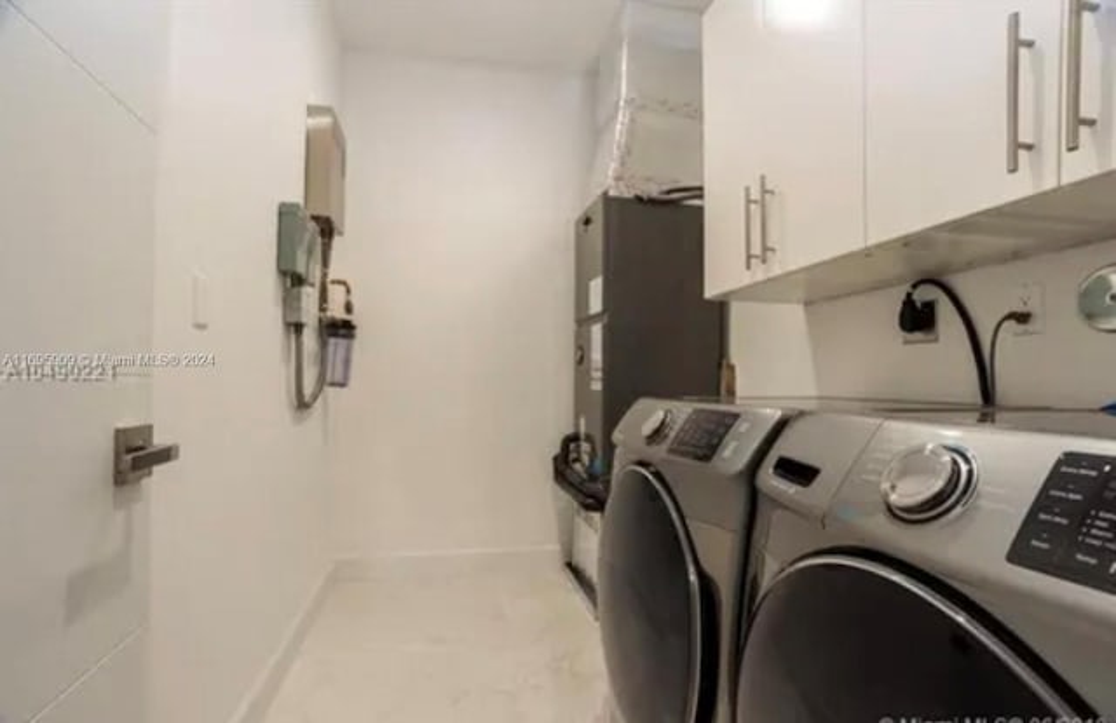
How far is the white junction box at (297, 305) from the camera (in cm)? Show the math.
Endpoints: (301, 285), (301, 325)
Real size ≈ 13.1 cm
Size in pixels = 325 − 285 = 40 px
Focal length ≈ 650 px
Distance from the camera = focal length × real size / size in pixels = 650 × 13.1 / 40 = 212.9 cm
